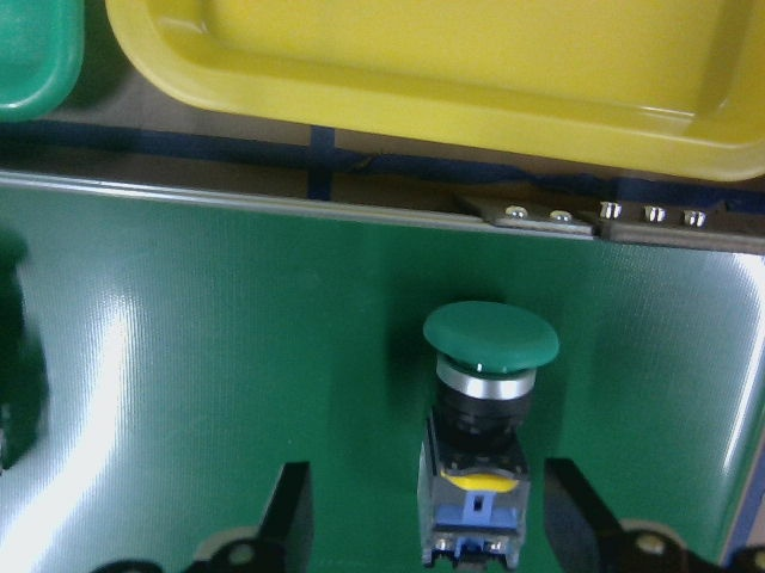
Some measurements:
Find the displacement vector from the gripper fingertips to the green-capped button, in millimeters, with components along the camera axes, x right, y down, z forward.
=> (20, -42, 7)
